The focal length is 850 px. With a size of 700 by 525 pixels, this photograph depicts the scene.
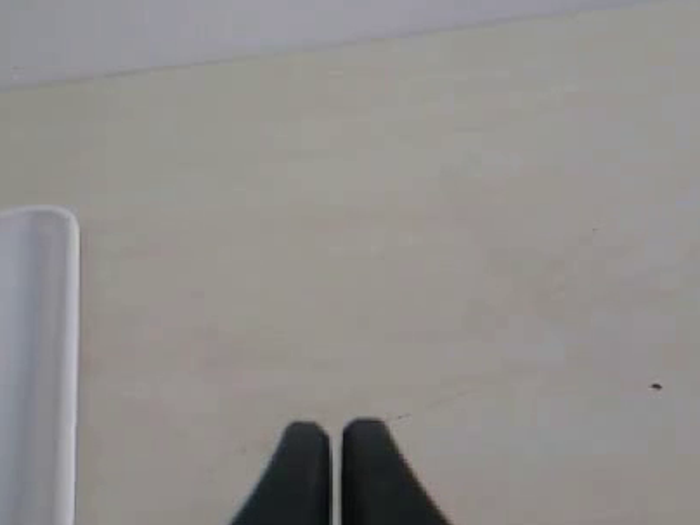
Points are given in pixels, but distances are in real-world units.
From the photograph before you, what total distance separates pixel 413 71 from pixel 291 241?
0.706 ft

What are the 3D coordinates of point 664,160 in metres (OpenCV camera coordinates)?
(0.174, -0.057, 0.477)

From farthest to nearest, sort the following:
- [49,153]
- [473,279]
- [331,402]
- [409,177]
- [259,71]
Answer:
[259,71] > [49,153] > [409,177] > [473,279] > [331,402]

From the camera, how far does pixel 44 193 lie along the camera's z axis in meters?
0.512

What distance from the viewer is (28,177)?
529mm

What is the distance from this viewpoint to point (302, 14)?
626 mm

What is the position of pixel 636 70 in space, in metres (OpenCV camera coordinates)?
(0.191, -0.128, 0.572)

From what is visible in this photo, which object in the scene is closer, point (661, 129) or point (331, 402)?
point (331, 402)

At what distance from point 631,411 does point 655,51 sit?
34.8cm

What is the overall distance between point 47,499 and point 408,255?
0.200 meters

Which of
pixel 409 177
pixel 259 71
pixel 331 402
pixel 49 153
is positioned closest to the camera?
pixel 331 402

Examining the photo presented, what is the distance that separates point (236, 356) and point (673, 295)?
0.645 feet

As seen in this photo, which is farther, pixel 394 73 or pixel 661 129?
pixel 394 73

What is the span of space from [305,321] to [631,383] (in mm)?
143

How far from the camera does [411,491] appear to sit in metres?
0.096

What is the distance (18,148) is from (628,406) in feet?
1.377

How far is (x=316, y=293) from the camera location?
409mm

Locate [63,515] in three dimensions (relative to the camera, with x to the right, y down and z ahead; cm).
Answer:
(-10.5, 9.3, 31.6)

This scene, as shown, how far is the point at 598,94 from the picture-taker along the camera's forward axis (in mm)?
550

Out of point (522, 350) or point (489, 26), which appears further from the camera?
point (489, 26)

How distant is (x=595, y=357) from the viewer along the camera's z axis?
1.173 feet

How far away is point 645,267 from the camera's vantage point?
0.403 metres

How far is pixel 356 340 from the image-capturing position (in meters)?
0.379
